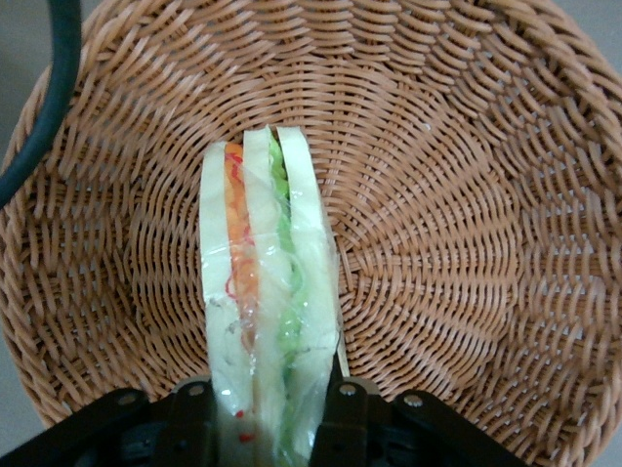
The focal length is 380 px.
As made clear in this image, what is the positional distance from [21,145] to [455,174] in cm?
20.2

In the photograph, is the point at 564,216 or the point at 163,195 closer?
the point at 564,216

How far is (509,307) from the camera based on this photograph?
7.98 inches

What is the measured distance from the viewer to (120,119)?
18.2 centimetres

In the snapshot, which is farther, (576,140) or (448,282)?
(448,282)

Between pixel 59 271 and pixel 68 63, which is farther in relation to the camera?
pixel 59 271

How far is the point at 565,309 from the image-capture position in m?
0.181

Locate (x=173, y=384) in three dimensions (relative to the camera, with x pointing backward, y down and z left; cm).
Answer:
(-21.9, 8.8, 8.0)

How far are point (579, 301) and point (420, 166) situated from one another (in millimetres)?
98

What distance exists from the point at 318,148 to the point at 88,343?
156mm

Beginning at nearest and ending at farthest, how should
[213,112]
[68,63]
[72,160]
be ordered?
[68,63]
[72,160]
[213,112]

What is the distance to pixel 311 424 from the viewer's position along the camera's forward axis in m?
0.114

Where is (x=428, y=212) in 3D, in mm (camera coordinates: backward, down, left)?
(-199, -11, -62)

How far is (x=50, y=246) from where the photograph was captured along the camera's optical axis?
18.0cm

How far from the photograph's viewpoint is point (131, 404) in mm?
114

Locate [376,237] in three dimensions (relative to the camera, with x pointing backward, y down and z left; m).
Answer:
(-0.202, 0.002, -0.035)

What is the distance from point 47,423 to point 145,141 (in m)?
0.145

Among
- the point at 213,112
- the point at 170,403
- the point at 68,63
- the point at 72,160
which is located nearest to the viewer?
the point at 170,403

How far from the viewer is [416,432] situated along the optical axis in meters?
0.100

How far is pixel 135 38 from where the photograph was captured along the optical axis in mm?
162

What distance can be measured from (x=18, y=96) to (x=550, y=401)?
0.325 meters

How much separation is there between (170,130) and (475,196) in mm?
163

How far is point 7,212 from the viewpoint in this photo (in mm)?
168
